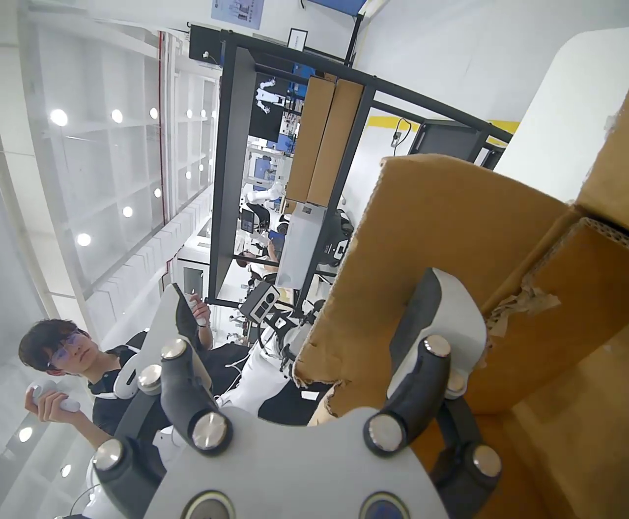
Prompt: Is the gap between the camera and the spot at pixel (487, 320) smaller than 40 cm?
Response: Yes

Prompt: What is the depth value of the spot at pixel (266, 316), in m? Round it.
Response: Approx. 0.39 m

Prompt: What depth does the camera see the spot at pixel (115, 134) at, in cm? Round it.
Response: Approx. 353 cm

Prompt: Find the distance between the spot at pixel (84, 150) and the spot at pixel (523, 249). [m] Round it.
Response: Approx. 4.68 m

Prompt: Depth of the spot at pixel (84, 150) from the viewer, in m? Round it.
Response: Approx. 3.11 m

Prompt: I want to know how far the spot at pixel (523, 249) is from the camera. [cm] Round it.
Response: Approx. 13 cm

